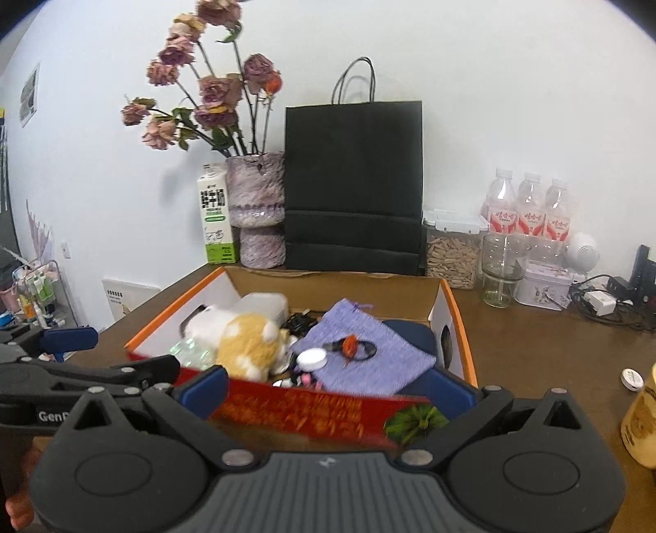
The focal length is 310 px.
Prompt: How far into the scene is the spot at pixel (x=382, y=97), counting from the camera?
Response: 51.3 cm

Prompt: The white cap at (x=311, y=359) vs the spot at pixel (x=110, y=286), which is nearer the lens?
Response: The white cap at (x=311, y=359)

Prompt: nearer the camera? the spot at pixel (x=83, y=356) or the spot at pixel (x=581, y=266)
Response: The spot at pixel (x=83, y=356)

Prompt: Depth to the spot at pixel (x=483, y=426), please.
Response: 6.4 cm

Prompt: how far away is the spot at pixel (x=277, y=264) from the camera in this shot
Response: 64.8 cm

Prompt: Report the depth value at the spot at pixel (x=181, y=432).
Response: 6.1 cm

